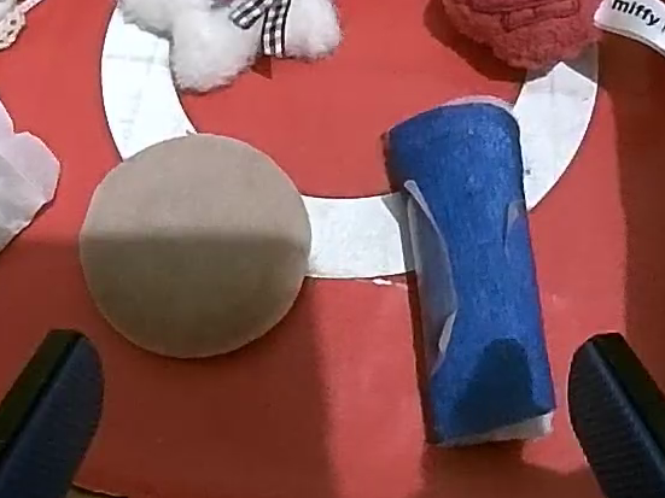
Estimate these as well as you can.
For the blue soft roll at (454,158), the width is 2.5 centimeters.
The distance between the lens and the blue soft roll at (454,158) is 15.9 centimeters.
